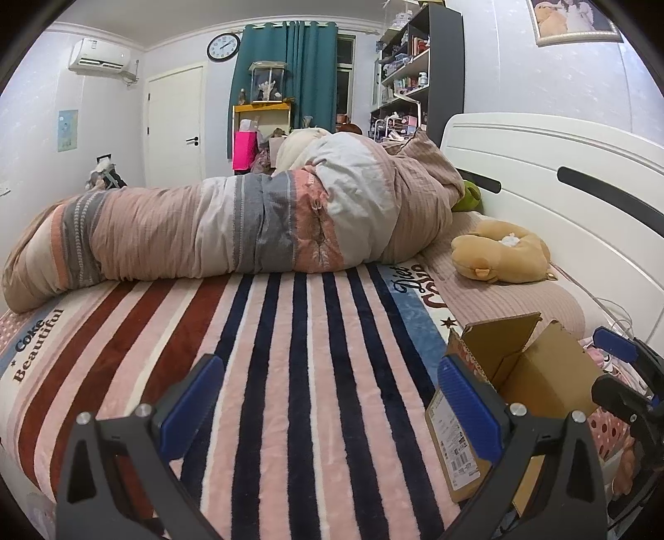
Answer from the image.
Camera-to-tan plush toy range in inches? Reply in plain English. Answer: Close to 19.2 inches.
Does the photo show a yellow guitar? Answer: No.
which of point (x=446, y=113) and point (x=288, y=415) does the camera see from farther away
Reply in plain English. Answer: Probably point (x=446, y=113).
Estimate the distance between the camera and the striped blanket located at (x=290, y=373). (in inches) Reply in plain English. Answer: Its depth is about 15.2 inches.
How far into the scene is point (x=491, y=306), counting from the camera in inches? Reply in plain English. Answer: About 17.4 inches from the camera.
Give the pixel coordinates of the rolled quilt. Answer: (x=249, y=224)
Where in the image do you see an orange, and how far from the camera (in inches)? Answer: I don't see the orange anywhere in the frame.
